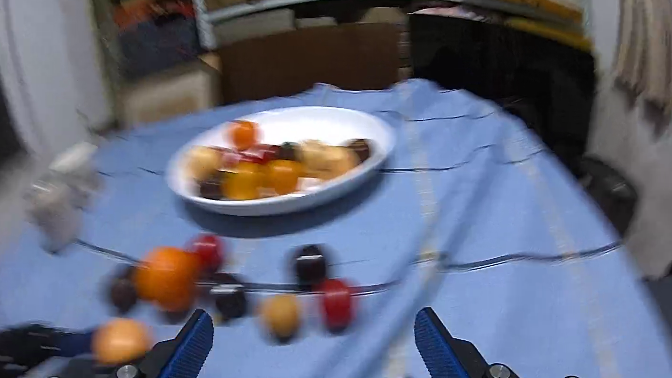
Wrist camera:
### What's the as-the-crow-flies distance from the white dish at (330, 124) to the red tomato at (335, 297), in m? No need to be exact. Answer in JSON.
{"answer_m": 0.29}

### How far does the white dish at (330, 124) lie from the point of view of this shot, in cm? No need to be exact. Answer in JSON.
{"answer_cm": 39}

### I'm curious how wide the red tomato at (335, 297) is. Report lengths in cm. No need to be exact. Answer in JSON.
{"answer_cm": 2}

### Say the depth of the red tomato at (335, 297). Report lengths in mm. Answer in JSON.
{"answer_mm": 167}

